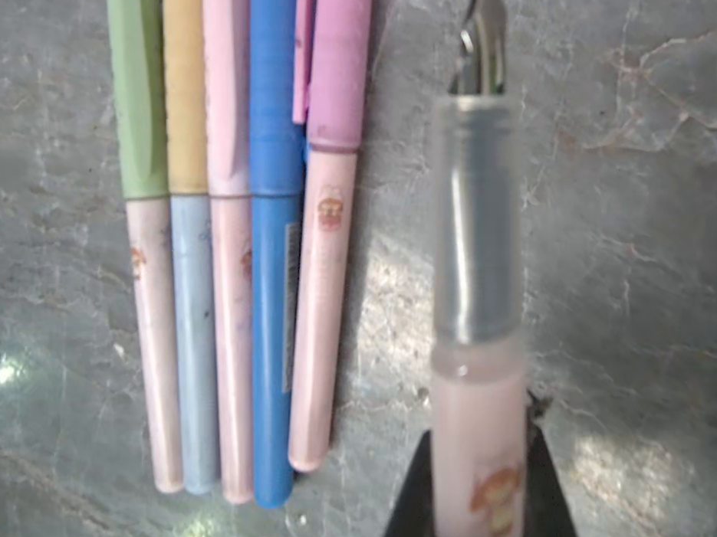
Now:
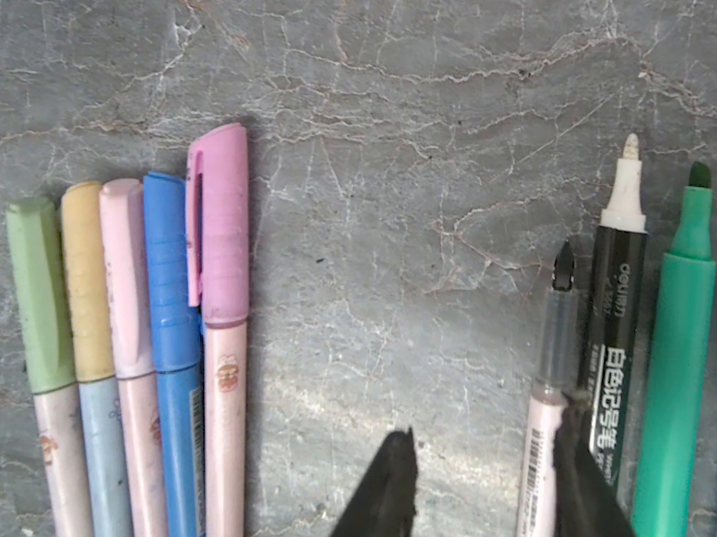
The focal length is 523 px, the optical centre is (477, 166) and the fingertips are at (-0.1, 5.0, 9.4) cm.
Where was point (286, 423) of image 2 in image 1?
[393, 286]
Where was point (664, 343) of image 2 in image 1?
out of view
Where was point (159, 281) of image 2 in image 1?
[260, 85]
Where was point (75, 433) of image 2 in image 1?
[165, 250]
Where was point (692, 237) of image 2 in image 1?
out of view
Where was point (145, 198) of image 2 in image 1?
out of view
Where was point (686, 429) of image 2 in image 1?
out of view
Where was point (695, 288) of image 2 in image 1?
out of view
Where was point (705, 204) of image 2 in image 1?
out of view
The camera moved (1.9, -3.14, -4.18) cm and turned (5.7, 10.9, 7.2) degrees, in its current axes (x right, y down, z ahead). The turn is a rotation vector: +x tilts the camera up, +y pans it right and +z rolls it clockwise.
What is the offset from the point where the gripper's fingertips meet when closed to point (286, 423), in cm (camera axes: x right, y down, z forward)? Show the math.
Match in image 1: (393, 286)
Lens distortion: small, but non-square pixels can throw off triangulation
Depth by eye ≈ 17.0 cm
Right of the camera ≈ -6.3 cm
Down from the camera ≈ 7.9 cm
Offset = (right, down, depth) - fingertips = (-6.3, 7.9, 17.0) - (-0.1, 5.0, 9.4) = (-6.2, 2.9, 7.6) cm
Would the fingertips close on that exact spot? no
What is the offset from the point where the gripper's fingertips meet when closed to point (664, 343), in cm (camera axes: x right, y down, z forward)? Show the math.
Match in image 1: out of view, so can't triangulate
Depth by eye ≈ 14.7 cm
Right of the camera ≈ 5.2 cm
Down from the camera ≈ 4.7 cm
Offset = (right, down, depth) - fingertips = (5.2, 4.7, 14.7) - (-0.1, 5.0, 9.4) = (5.3, -0.3, 5.3) cm
Would the fingertips close on that exact spot? no
